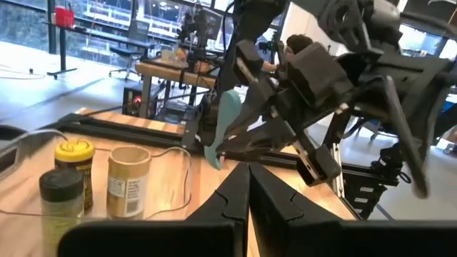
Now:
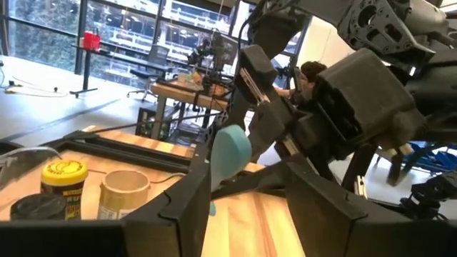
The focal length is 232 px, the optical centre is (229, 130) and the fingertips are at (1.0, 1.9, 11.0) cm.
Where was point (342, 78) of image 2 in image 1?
[302, 62]
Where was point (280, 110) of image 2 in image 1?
[266, 87]
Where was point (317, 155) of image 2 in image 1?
[292, 118]
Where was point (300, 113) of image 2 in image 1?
[279, 88]
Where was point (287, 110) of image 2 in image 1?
[270, 87]
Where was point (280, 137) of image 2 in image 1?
[267, 107]
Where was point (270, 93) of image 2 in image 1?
[259, 75]
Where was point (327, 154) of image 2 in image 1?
[299, 117]
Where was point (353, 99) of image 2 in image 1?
[308, 75]
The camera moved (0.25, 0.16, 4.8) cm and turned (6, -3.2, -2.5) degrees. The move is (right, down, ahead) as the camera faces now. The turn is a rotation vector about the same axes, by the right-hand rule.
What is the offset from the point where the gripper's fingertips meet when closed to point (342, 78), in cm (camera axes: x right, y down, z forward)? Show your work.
Match in image 1: (302, 62)
Lens distortion: small
Without the rotation = (302, 62) rotated by (-6, 3.2, 2.5) degrees = (317, 90)
Shift in x = 317 - 342 = -25 px
Pixels from centre = 317 - 229 = 88 px
Depth = (focal length * move right - pixels from centre * move ahead) / shift = (232 * 0.25 - 88 * 4.8) / (-25) = (58 - 422.4) / (-25) = -364.4 / (-25) = 14.6 cm
Right of the camera = (x - centre x) * depth / focal length = (342 - 229) * 14.6 / 232 = 7.1 cm
Down from the camera = (y - centre y) * depth / focal length = (78 - 130) * 14.6 / 232 = -3.3 cm
From the fingertips = (right, down, depth) - fingertips = (7.1, -3.3, 14.6) - (1.0, 1.9, 11.0) = (6.1, -5.2, 3.6) cm
Between the fingers? no
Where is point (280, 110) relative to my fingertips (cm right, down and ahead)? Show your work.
Match in image 1: (266, 87)
Lens distortion: small
Without the rotation = (266, 87) rotated by (-6, 3.2, 2.5) degrees = (280, 113)
Shift in y = 113 - 110 = 3 px, too small to triangulate
Depth by eye: about 18.5 cm
Right of the camera = (x - centre x) * depth / focal length = (280 - 229) * 18.5 / 232 = 4.1 cm
Down from the camera = (y - centre y) * depth / focal length = (110 - 130) * 18.5 / 232 = -1.6 cm
From the fingertips = (right, down, depth) - fingertips = (4.1, -1.6, 18.5) - (1.0, 1.9, 11.0) = (3.1, -3.5, 7.5) cm
Between the fingers? no
